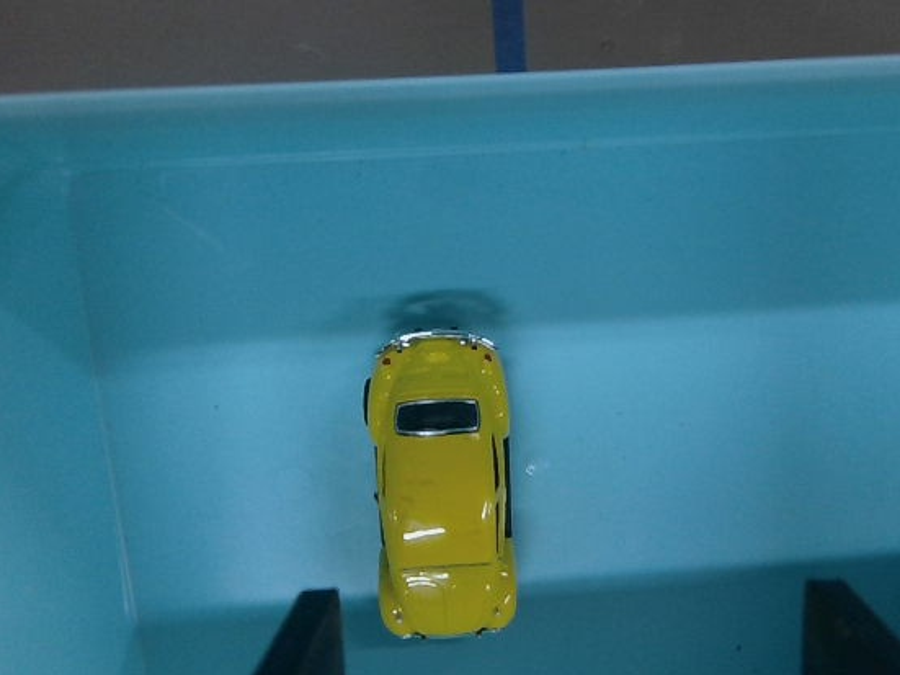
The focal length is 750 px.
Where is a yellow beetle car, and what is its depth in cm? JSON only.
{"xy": [436, 417], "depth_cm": 22.4}
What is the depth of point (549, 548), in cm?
27.4
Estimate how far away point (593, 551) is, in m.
0.276
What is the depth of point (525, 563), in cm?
27.5
